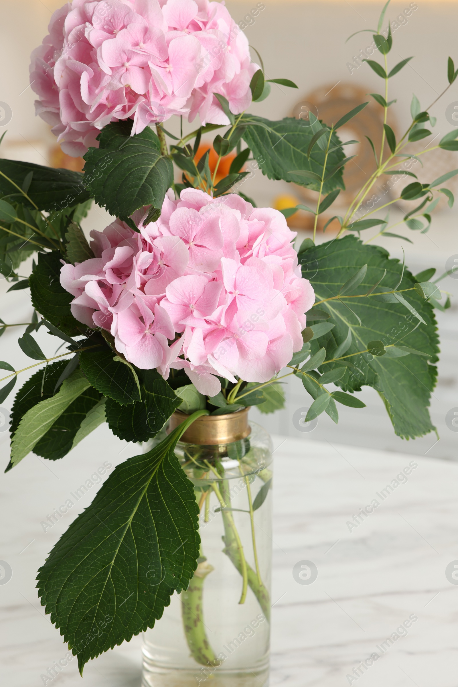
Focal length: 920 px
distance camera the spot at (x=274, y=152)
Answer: 589 millimetres
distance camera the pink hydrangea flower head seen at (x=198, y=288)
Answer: 484 millimetres
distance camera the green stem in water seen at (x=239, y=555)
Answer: 618 millimetres
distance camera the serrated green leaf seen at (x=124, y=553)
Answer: 519 millimetres
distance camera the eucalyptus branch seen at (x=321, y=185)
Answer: 565 millimetres
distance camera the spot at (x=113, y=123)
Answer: 519 millimetres
